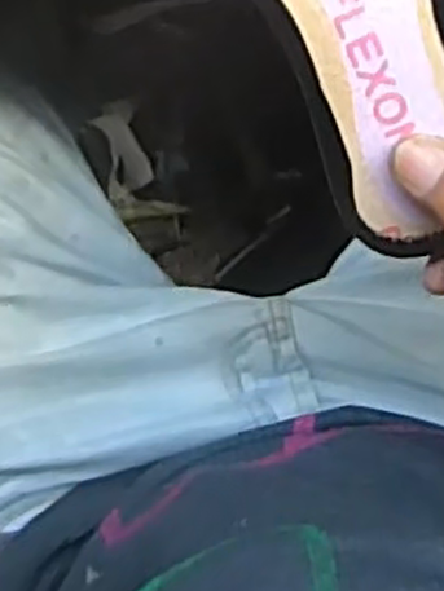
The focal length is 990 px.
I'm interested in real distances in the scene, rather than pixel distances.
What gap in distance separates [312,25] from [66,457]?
0.870 ft

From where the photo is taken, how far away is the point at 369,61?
1.086 ft

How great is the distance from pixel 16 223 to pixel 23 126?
59 mm

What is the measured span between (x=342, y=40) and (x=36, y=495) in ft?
0.989

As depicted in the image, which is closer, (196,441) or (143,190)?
(196,441)

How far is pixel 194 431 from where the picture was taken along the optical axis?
0.516m

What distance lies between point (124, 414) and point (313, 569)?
16.3 centimetres

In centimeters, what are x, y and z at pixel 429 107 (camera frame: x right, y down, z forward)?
(7.3, -6.6, 34.1)

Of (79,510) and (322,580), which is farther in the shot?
(79,510)

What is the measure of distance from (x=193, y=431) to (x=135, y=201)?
1.876ft

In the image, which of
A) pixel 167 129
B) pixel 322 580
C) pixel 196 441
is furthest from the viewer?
pixel 167 129

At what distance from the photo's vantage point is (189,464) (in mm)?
489

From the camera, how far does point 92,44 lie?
40.35 inches

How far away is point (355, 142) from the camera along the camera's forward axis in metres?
0.348

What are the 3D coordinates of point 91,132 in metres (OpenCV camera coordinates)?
(-0.136, -0.172, 1.049)

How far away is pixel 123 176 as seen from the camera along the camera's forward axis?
1059 mm

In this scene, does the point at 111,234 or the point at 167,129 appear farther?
the point at 167,129

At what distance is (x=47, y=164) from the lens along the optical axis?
21.66 inches

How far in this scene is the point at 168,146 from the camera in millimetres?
1062

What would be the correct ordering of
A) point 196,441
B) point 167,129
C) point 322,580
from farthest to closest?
point 167,129 > point 196,441 > point 322,580

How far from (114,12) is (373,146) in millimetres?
725

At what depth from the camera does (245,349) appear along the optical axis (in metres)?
0.527

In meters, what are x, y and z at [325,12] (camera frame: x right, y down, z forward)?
(0.034, -0.094, 0.321)
